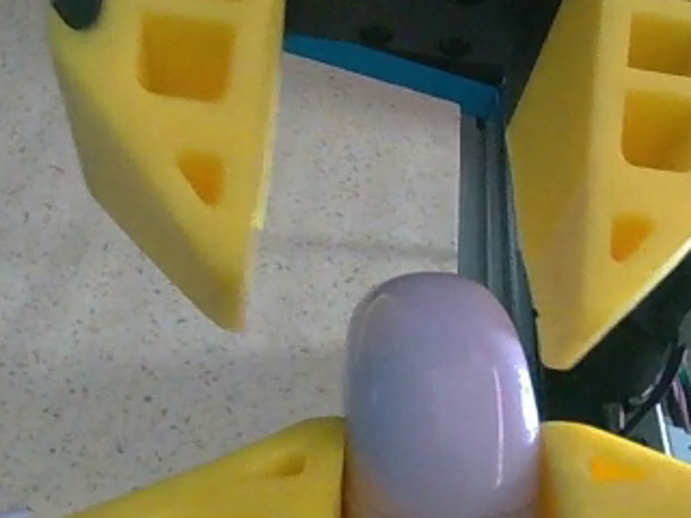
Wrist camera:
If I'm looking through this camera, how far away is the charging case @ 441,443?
It's roughly 78 millimeters from the lens.

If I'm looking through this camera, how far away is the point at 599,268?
It's roughly 99 millimeters from the lens.

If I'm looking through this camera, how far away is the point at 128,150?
It's roughly 97 millimeters from the lens.

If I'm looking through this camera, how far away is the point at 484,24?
It's roughly 157 millimeters from the lens.

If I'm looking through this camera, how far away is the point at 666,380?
It's roughly 449 millimeters from the lens.

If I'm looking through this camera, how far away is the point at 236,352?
It's roughly 451 millimeters from the lens.

